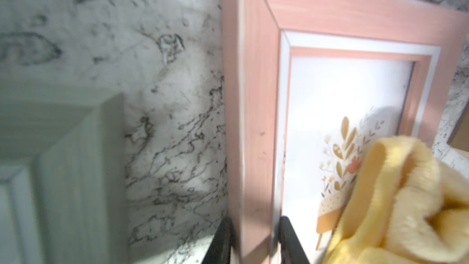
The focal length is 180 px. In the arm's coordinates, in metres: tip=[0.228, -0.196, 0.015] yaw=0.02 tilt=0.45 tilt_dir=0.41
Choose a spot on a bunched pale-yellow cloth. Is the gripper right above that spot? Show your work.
Bunched pale-yellow cloth: pixel (406, 210)
Going straight down, the gripper lands at: (243, 213)
Gap right in the picture: about 0.070 m
Gap up in the picture: about 0.011 m
Picture right, in the arm's axes = (cos(yaw), sin(yaw)) = (cos(0.02), sin(0.02)) = (1.000, 0.020)
Picture up, in the arm's axes = (-sin(yaw), cos(yaw)) = (-0.020, 1.000)
Move = gap right * picture right + gap up * picture up = 0.070 * (1.000, 0.020) + 0.011 * (-0.020, 1.000) = (0.070, 0.012) m
New position = tip + move = (0.228, -0.196) + (0.070, 0.012) = (0.298, -0.184) m
Distance to move = sqrt(0.070^2 + 0.012^2) = 0.071 m
Lined up (within 0.02 m)? 0.071 >= 0.02, so no
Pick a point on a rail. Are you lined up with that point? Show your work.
Rail: pixel (254, 97)
Going straight down, the gripper lands at: (243, 213)
Gap right in the picture: about -0.004 m
Gap up in the picture: about 0.065 m
Picture right, in the arm's axes = (cos(yaw), sin(yaw)) = (cos(0.02), sin(0.02)) = (1.000, 0.020)
Picture up, in the arm's axes = (-sin(yaw), cos(yaw)) = (-0.020, 1.000)
Move = gap right * picture right + gap up * picture up = -0.004 * (1.000, 0.020) + 0.065 * (-0.020, 1.000) = (-0.005, 0.065) m
New position = tip + move = (0.228, -0.196) + (-0.005, 0.065) = (0.223, -0.131) m
Distance to move = sqrt((-0.005)^2 + 0.065^2) = 0.065 m
Lined up (within 0.02 m)? 0.065 >= 0.02, so no
